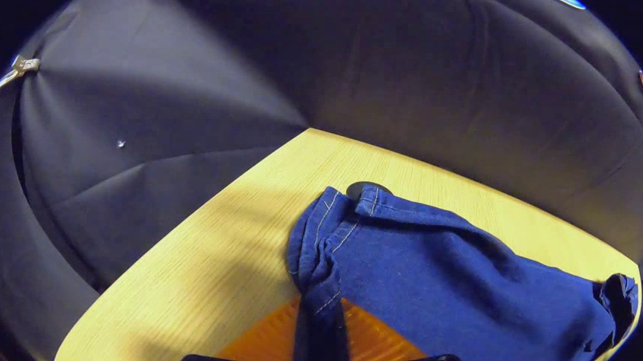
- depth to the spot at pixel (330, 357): 7.5 cm.
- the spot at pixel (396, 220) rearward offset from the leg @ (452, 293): 5.5 cm.
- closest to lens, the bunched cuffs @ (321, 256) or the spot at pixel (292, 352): The spot at pixel (292, 352).
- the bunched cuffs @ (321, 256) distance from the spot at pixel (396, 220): 8.0 cm.
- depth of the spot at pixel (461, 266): 15.7 cm.
